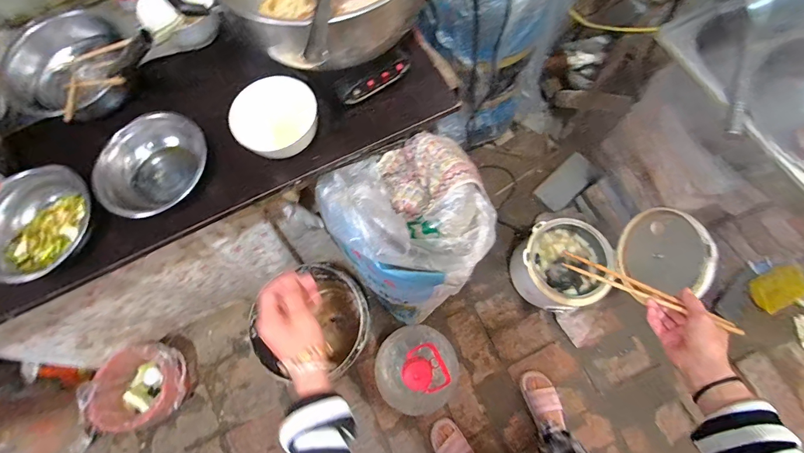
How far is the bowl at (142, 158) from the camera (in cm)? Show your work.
Edge pixels: (94, 165), (206, 165)
Actual size ≈ 19.2 cm
Size in pixels = 206 - 94 = 112 px
Focal length ≈ 360 px
Distance from the camera = focal length · actual size / size in pixels = 360 · 19.2 / 112 = 61.7 cm
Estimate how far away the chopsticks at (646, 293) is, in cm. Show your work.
Edge pixels: (564, 263), (745, 334)
Actual size ≈ 29.9 cm
Size in pixels = √((745 - 564)² + (334 - 263)²) = 194 px
Distance from the camera = focal length · actual size / size in pixels = 360 · 29.9 / 194 = 55.5 cm
